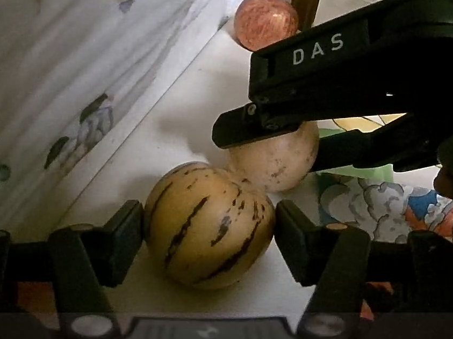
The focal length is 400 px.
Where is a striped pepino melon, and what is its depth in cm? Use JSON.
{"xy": [209, 222], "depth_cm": 12.6}
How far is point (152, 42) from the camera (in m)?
0.150
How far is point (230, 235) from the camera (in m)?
0.126
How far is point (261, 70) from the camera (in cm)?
15.7
